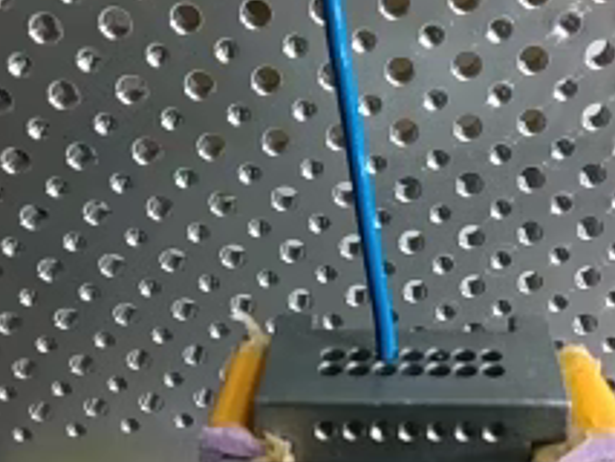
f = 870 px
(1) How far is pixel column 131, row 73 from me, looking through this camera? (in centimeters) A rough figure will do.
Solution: 26
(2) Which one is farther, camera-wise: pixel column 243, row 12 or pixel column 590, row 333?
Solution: pixel column 590, row 333
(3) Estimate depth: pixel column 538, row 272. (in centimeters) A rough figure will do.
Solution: 29
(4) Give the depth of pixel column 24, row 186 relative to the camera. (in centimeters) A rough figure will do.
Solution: 28
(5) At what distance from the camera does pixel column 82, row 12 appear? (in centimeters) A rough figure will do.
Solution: 25
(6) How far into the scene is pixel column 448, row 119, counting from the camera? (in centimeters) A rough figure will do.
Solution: 26
